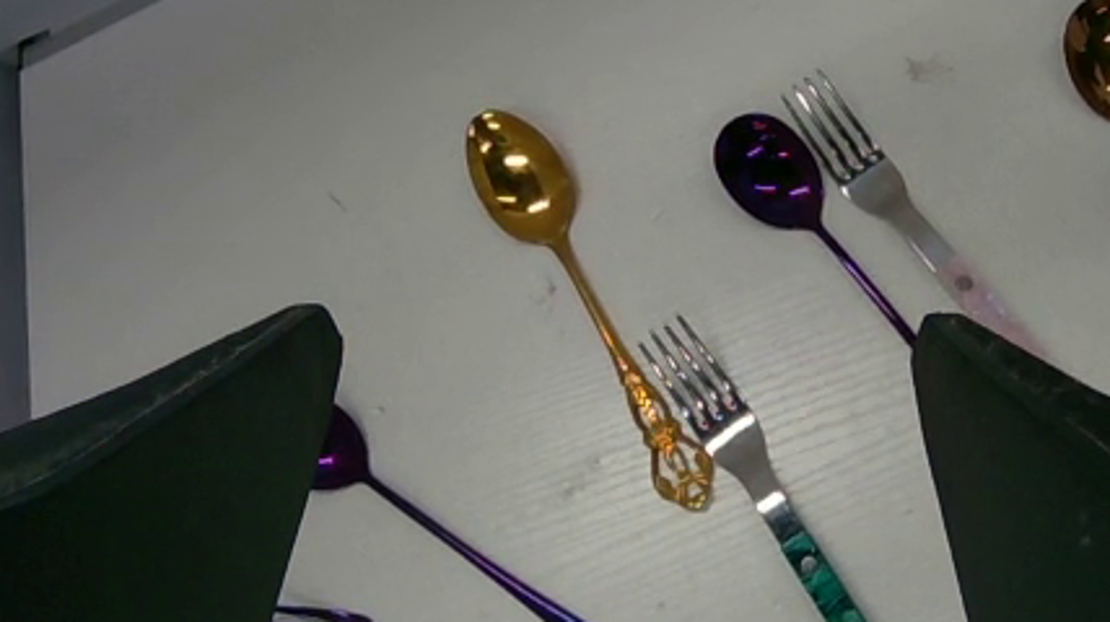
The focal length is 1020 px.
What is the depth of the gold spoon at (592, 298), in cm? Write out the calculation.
True span ≈ 19.6 cm
Edge pixels: (483, 115), (709, 493)
Span in pixels = √((709 - 483)² + (493 - 115)²) = 440 px
Depth = focal length · true span / span in pixels = 1020 · 19.6 / 440 = 45.4 cm
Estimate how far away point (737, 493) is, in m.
0.401
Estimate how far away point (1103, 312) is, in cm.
38.6
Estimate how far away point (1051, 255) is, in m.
0.400
